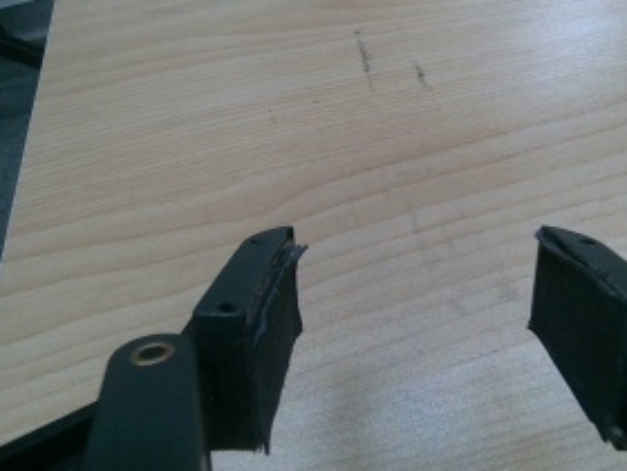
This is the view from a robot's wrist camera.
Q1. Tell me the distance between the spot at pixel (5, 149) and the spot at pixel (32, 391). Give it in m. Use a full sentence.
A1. The actual distance between the spot at pixel (5, 149) and the spot at pixel (32, 391) is close to 1.22 m.

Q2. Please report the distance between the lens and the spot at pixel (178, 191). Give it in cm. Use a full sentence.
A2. Looking through the camera, the spot at pixel (178, 191) is about 19 cm away.

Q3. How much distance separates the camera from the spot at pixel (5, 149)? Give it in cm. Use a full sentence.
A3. The camera is separated from the spot at pixel (5, 149) by 118 cm.

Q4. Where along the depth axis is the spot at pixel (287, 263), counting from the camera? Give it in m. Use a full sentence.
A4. From where the picture was taken, the spot at pixel (287, 263) is about 0.09 m away.

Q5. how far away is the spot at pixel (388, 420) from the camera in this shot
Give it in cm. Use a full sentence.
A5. From where the picture was taken, the spot at pixel (388, 420) is about 13 cm away.

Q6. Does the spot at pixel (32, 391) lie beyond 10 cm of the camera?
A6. Yes.

